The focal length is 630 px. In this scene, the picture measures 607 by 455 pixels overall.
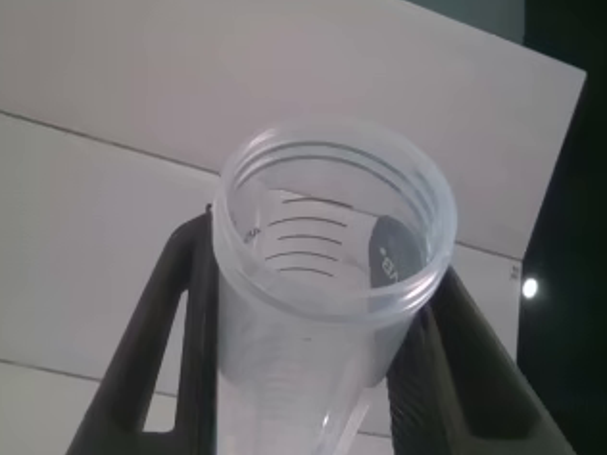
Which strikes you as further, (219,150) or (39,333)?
(219,150)

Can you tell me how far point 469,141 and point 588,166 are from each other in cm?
223.3

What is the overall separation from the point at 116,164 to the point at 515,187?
0.806 meters

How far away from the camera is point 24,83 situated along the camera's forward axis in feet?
3.256

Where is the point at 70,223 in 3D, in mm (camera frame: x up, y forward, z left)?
(6, 971, 375)

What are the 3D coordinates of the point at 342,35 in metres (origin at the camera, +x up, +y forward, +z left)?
(0.351, 1.180, -0.069)

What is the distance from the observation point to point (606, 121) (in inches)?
129.09

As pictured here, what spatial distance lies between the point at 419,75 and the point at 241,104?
1.177ft

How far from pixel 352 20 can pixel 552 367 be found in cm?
234.0

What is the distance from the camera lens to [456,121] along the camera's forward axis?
50.02 inches

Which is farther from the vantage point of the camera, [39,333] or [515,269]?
[515,269]

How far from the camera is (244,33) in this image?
1.119 metres

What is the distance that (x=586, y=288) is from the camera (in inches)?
120.46

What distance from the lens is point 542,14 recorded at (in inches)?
143.92

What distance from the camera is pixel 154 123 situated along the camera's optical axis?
3.506 ft

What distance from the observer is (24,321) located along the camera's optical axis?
90.4 cm

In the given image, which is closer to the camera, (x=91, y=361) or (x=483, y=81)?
(x=91, y=361)
